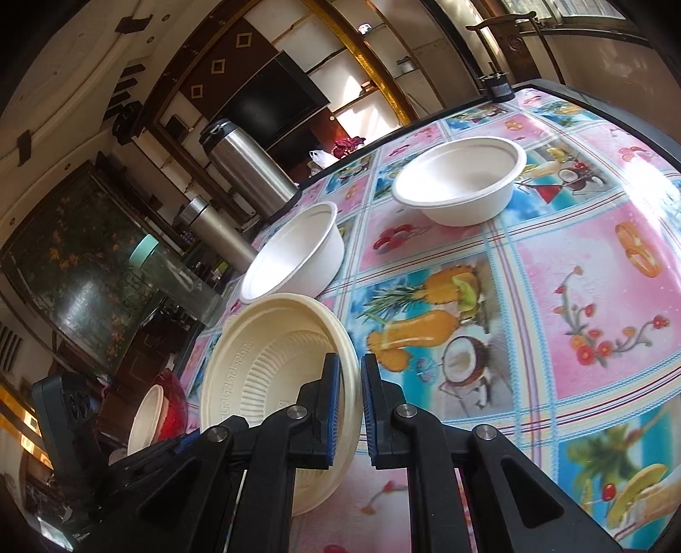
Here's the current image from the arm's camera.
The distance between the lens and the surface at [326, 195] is 513 mm.
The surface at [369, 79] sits 1682 mm from the camera.
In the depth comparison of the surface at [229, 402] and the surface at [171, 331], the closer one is the surface at [229, 402].
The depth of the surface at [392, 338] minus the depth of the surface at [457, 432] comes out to 117 mm.
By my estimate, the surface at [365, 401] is 93 mm from the camera.
